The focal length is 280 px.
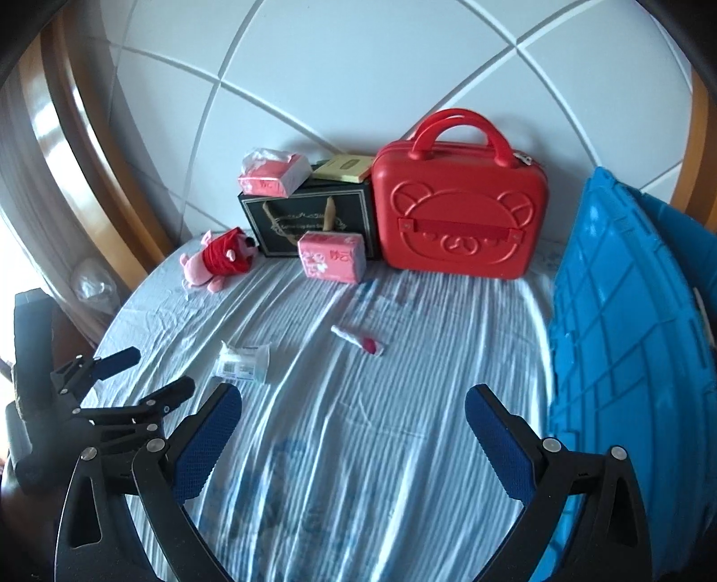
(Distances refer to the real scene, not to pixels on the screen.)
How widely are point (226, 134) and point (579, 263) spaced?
72.8 centimetres

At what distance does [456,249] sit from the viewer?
1.457ft

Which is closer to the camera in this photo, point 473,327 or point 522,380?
point 522,380

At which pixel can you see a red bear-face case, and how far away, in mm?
(462, 224), 402 mm

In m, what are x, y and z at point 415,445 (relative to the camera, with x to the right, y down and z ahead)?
(0.084, 0.191, 0.339)

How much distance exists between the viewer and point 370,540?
0.262m

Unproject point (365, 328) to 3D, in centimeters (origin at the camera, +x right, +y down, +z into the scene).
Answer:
(2.1, 3.8, 47.5)

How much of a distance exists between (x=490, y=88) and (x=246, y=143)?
53.7 centimetres

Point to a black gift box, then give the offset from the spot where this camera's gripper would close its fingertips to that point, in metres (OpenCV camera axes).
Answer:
(309, 220), offset (-0.087, -0.206, 0.393)

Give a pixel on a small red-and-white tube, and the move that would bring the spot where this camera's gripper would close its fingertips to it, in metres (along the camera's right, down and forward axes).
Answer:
[359, 340], offset (0.008, 0.021, 0.323)

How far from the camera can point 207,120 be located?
487mm

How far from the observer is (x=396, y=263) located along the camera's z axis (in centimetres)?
51.7

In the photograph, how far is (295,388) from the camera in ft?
1.384

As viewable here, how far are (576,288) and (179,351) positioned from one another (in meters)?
0.695

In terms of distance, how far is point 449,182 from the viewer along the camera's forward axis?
14.10 inches

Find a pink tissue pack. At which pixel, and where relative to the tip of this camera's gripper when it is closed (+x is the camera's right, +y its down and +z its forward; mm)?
[332,258], offset (-40, -125, 376)

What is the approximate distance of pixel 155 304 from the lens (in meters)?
0.624

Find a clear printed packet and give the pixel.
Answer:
(244, 363)

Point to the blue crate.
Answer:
(628, 336)

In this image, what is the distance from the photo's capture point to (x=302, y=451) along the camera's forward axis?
1.167 ft

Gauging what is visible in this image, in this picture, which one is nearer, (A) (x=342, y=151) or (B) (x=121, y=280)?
(A) (x=342, y=151)

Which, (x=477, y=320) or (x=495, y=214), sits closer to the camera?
(x=495, y=214)

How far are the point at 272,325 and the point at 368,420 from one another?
0.842 ft
